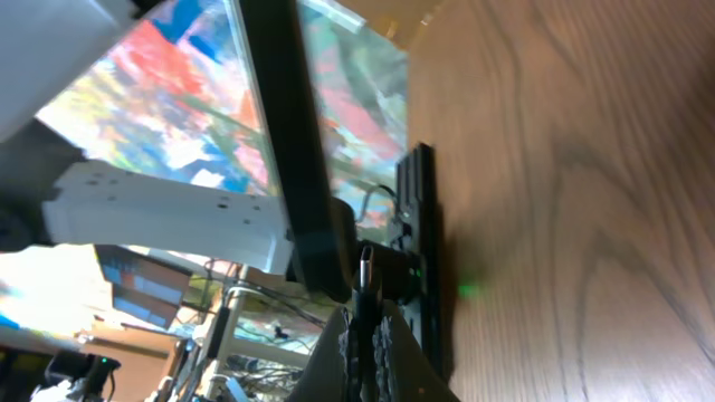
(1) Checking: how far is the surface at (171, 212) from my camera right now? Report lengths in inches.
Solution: About 11.9 inches.
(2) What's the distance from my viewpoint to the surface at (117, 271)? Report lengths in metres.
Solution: About 1.611 metres.
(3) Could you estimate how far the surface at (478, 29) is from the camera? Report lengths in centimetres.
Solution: About 52.4 centimetres.
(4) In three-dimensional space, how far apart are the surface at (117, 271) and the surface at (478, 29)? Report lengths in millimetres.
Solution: About 1745 millimetres.
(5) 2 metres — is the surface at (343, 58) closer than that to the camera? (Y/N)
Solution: Y.
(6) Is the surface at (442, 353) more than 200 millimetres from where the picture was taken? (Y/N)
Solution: Y.
